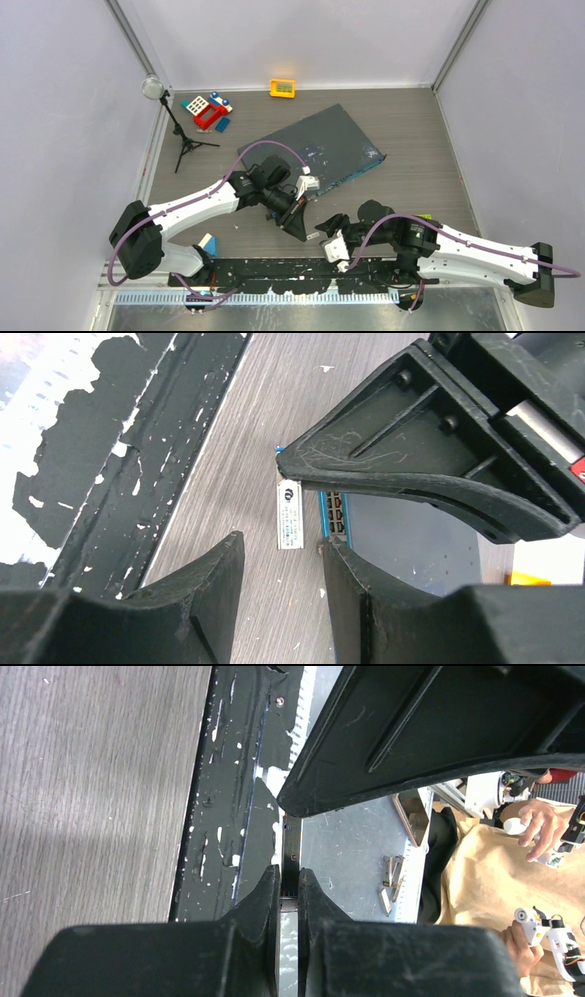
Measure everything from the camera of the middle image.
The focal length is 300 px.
From the surface at (312, 573), how far is the surface at (49, 570)?
Options: 49 cm | 35 cm | 24 cm
Answer: 24 cm
From the surface at (500, 458), how far is the white printed label near (290, 513)?
Options: 4 cm | 9 cm
Answer: 9 cm
From the surface at (396, 470), how far is the surface at (472, 550)?
Options: 42 cm | 30 cm
Answer: 42 cm
From the surface at (471, 591), how far is the surface at (444, 446)?
Options: 7 cm | 12 cm
Answer: 12 cm
Is the camera more than 10 cm away from the white printed label near (290, 513)?
Options: Yes | No
Answer: Yes
